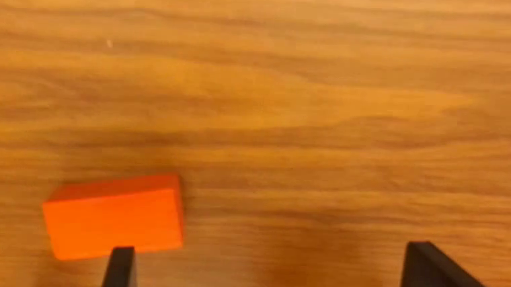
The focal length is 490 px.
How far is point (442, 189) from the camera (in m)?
0.241
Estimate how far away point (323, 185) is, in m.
0.243
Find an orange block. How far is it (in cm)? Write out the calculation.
Location: (111, 214)
Endpoints: (46, 224), (182, 210)
Apparent span = √((182 − 46)² + (224 − 210)²) = 137 px
True span ≈ 6.2 cm
Distance from the camera = focal length × true span ÷ apparent span = 490 × 6.2 ÷ 137 = 22.2 cm
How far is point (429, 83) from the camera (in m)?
0.225
